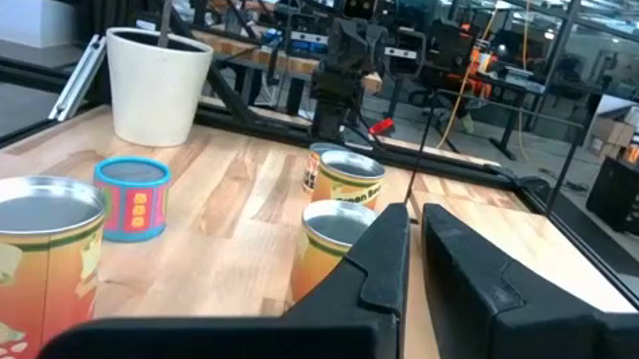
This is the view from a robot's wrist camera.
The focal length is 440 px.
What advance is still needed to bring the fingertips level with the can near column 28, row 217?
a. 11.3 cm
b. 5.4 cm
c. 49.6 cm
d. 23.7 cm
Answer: a
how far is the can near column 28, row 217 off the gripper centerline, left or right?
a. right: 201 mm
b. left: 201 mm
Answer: b
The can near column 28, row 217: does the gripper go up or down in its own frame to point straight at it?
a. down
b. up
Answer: a
